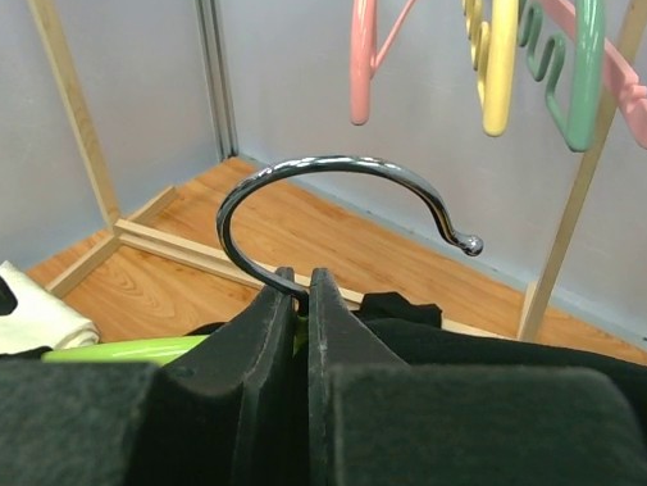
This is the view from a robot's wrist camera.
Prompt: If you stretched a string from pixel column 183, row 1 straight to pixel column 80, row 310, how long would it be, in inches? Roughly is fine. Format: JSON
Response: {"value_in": 20}

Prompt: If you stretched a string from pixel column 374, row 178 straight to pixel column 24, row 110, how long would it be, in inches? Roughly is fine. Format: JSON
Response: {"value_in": 21}

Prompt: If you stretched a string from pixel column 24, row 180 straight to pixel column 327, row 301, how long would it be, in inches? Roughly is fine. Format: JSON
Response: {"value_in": 30}

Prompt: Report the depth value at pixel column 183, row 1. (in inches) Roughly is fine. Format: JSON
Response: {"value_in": 32}

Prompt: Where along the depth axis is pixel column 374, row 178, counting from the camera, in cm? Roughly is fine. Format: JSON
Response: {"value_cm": 80}

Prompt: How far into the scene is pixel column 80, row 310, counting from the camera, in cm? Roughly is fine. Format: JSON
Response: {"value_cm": 67}

